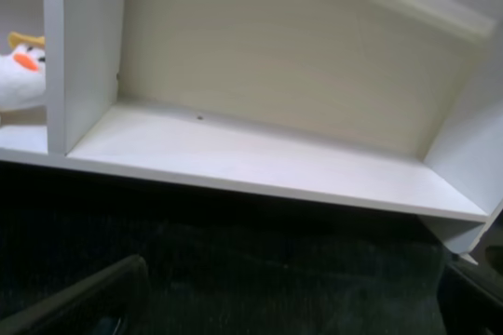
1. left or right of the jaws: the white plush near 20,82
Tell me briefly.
Left, that's it.
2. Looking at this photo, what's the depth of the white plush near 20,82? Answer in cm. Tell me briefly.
Maybe 25.8 cm.
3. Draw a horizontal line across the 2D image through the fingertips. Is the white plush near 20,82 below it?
No.
